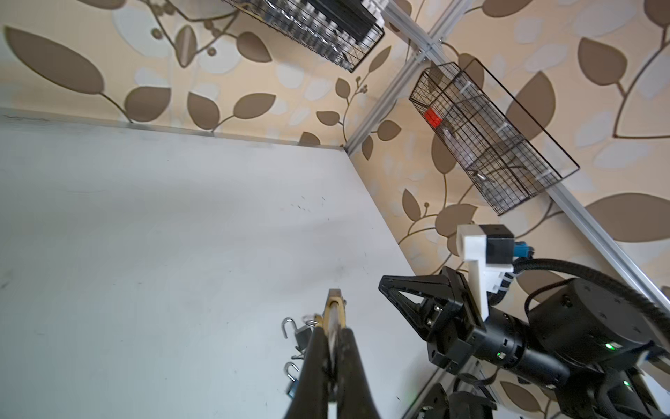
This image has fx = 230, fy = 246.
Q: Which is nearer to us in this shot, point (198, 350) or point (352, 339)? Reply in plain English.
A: Point (352, 339) is closer.
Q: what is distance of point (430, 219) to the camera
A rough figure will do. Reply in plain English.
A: About 0.77 m from the camera.
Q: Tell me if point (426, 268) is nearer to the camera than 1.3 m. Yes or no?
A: Yes.
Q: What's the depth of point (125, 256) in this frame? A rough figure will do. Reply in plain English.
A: I'd say 0.36 m.
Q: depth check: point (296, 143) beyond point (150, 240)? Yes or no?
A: Yes.
